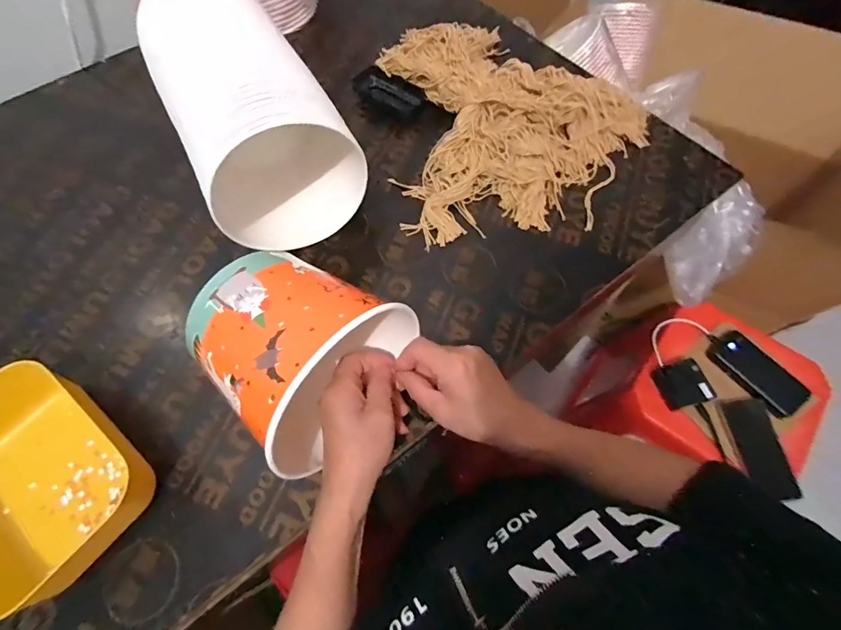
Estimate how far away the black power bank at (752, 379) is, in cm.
70.0
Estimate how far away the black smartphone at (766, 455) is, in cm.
66.0
